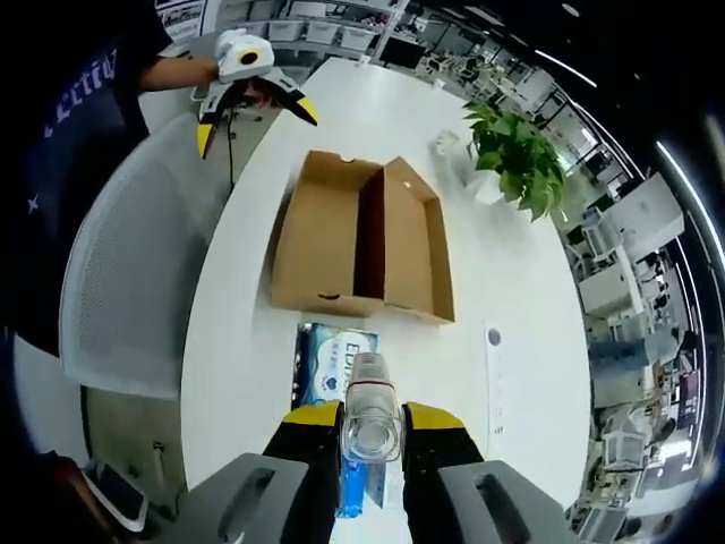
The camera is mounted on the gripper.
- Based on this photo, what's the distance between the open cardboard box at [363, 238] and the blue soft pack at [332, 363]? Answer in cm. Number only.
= 25.4
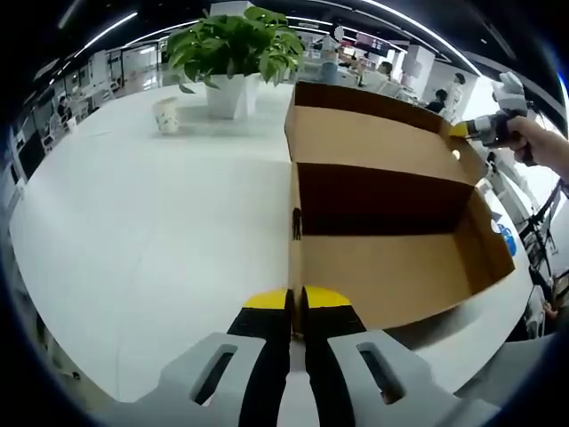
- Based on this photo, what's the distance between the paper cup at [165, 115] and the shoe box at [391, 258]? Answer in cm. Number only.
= 52.1
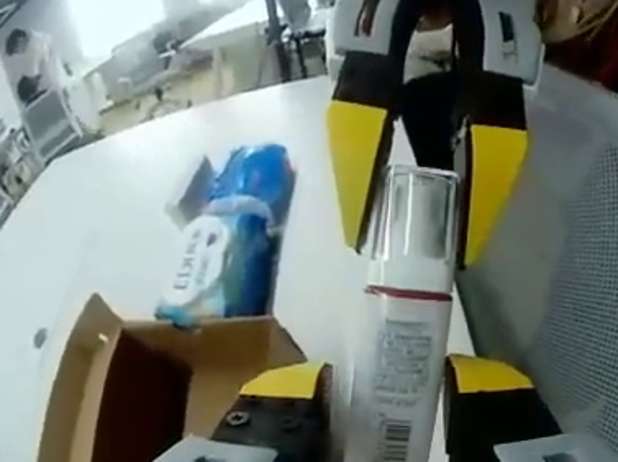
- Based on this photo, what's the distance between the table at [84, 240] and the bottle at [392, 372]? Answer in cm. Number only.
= 65.0
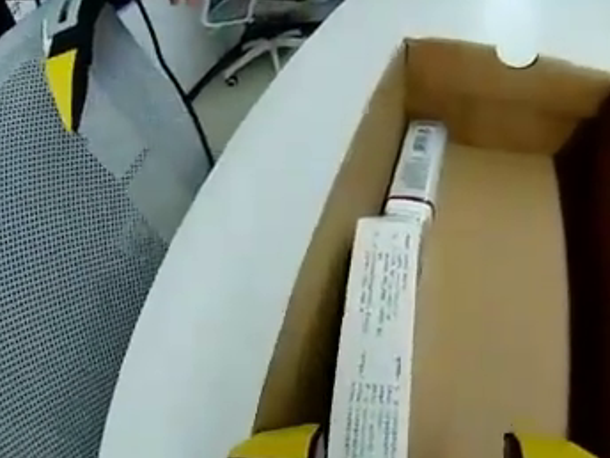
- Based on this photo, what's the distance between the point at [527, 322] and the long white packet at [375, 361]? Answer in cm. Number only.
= 11.0
